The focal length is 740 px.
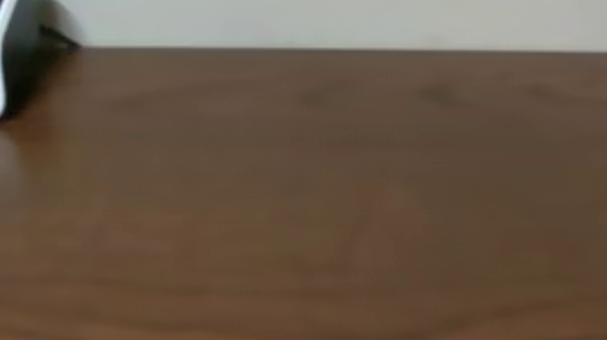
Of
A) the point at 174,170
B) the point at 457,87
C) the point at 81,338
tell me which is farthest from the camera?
the point at 457,87

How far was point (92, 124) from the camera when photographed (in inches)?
19.52

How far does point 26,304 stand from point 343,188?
0.184 m

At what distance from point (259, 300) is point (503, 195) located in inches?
6.26

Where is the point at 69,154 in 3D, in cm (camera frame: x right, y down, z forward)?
(-14.9, -1.0, 46.3)

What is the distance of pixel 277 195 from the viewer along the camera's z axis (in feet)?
1.388

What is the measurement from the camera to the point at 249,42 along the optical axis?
0.600 meters

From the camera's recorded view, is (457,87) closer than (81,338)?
No

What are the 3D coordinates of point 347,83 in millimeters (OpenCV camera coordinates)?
(32, -64, 548)

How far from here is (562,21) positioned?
594 mm

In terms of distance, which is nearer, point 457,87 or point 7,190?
point 7,190

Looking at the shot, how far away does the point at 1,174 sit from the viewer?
441 mm

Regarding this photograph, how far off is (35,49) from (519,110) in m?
0.356

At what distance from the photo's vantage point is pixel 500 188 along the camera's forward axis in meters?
0.430

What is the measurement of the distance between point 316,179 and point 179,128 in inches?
4.29

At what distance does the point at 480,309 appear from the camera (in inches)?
13.58

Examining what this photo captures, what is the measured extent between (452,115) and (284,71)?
13.7cm

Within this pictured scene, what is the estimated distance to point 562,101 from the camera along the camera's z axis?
523 millimetres

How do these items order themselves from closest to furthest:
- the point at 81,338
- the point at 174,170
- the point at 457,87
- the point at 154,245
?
the point at 81,338 → the point at 154,245 → the point at 174,170 → the point at 457,87

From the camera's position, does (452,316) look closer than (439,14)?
Yes

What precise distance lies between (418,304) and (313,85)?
0.240 metres

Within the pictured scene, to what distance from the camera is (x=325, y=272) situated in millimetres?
366

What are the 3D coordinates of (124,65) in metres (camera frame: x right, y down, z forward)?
(-0.142, -0.083, 0.577)
